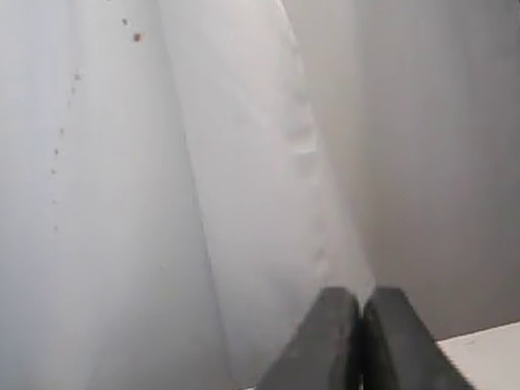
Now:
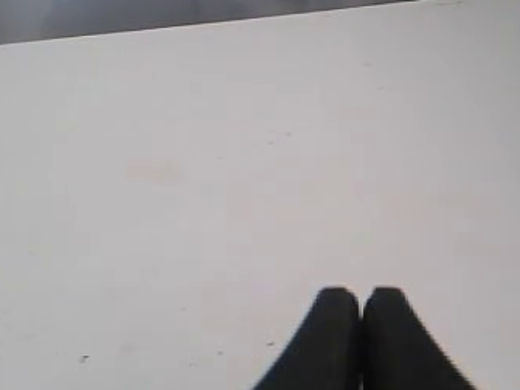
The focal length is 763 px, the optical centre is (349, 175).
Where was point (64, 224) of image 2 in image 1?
out of view
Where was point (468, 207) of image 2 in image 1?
out of view
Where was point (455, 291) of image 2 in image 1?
out of view
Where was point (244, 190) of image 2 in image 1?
out of view
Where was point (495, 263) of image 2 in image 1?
out of view
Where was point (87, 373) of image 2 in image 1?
out of view
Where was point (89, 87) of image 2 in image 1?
out of view
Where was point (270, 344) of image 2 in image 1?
out of view
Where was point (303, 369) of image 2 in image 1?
on the gripper
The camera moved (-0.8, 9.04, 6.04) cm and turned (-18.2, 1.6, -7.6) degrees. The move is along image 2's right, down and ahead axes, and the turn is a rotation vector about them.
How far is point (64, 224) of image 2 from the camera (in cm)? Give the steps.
In image 1: out of view, so can't triangulate
Estimated depth: about 45.5 cm
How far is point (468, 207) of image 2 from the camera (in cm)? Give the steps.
In image 1: out of view, so can't triangulate
Estimated depth: about 43.6 cm
